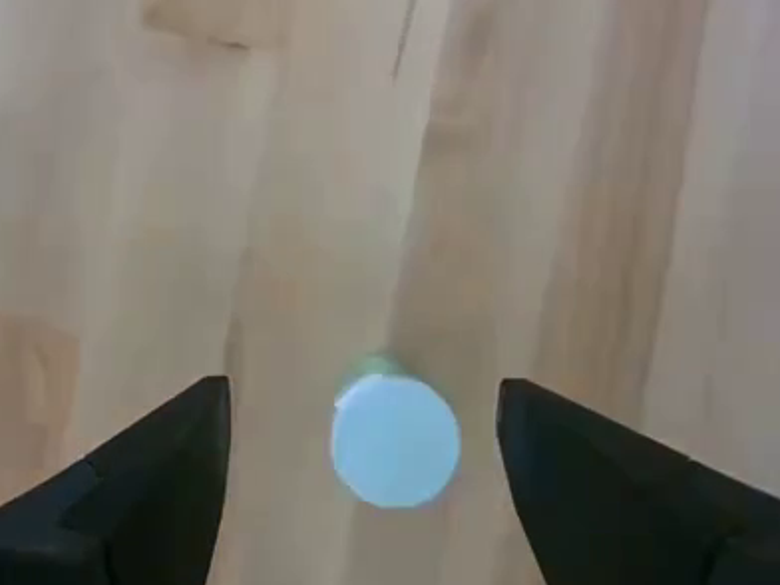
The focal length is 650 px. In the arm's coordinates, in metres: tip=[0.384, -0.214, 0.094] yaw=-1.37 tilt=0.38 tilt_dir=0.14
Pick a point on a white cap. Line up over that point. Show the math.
White cap: pixel (392, 440)
Where the gripper would land: (355, 388)
Gap right in the image ≈ 0.008 m
Gap up in the image ≈ -0.011 m
Image right, in the arm's axes = (cos(yaw), sin(yaw)) = (cos(-1.37), sin(-1.37)) = (0.199, -0.980)
Image up, in the arm's axes = (-sin(yaw), cos(yaw)) = (0.980, 0.199)
Move = gap right × image right + gap up × image up = 0.008 × (0.199, -0.980) + (-0.011) × (0.980, 0.199) = (-0.009, -0.010) m
New position = tip + move = (0.384, -0.214) + (-0.009, -0.010) = (0.375, -0.224) m
Length of the move = √((-0.009)² + (-0.010)²) = 0.013 m
Lined up before moving (within 0.02 m)? 0.013 < 0.02, so yes
